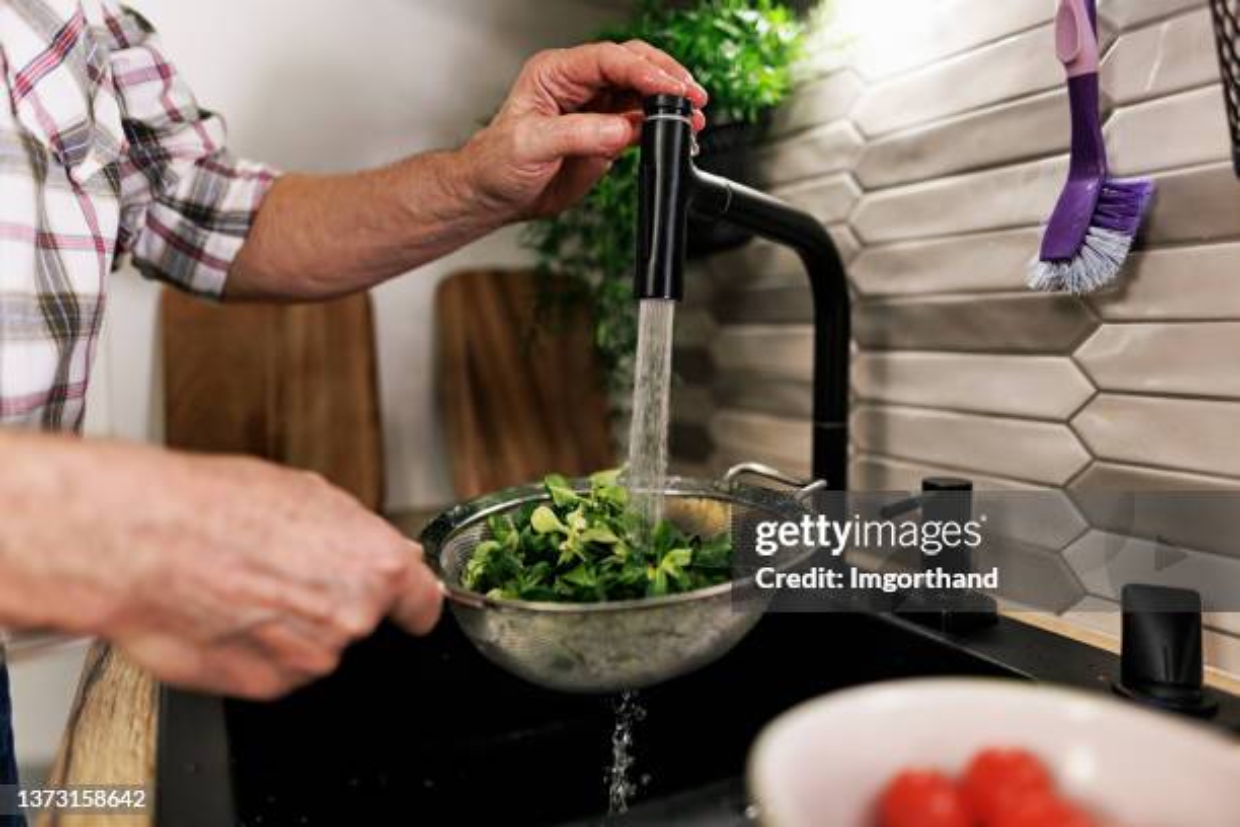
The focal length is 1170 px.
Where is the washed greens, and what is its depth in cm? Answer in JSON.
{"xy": [592, 550], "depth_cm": 66.0}
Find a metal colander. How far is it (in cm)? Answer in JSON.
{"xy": [616, 623], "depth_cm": 58.0}
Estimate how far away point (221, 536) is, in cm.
45.8
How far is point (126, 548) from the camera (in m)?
0.444
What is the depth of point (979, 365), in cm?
80.9
